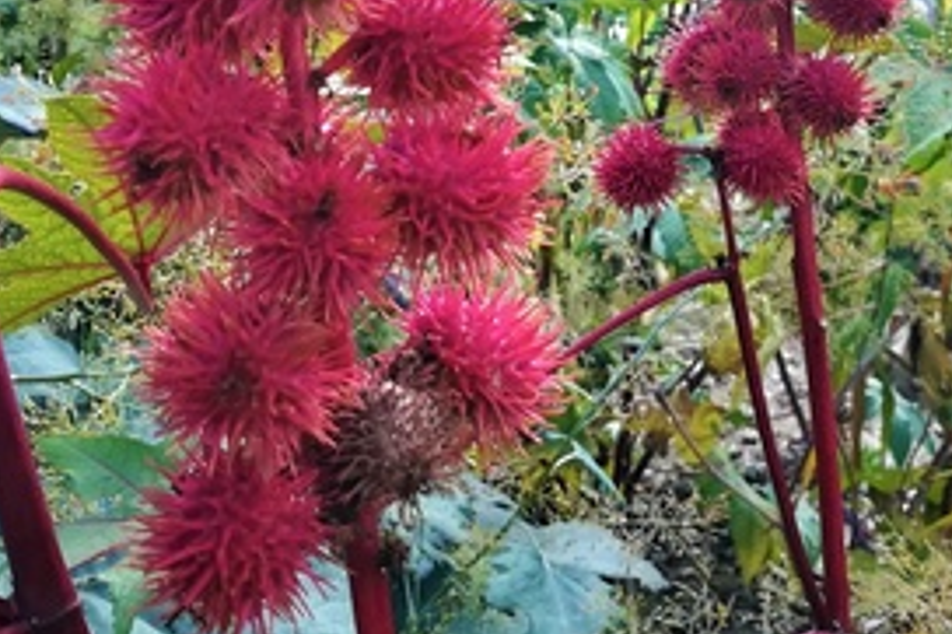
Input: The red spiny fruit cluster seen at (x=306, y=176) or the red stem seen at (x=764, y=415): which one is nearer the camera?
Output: The red spiny fruit cluster is nearer the lens.
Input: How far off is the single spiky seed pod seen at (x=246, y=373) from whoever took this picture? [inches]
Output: Roughly 15.0 in from the viewpoint.
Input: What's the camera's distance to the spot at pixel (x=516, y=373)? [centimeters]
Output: Depth: 41.2 cm.
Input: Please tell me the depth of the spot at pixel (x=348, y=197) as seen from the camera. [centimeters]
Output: Roughly 38.6 cm.
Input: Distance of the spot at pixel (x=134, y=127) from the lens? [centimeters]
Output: About 38.7 cm from the camera.
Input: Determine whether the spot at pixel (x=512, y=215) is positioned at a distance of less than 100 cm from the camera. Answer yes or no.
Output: Yes.
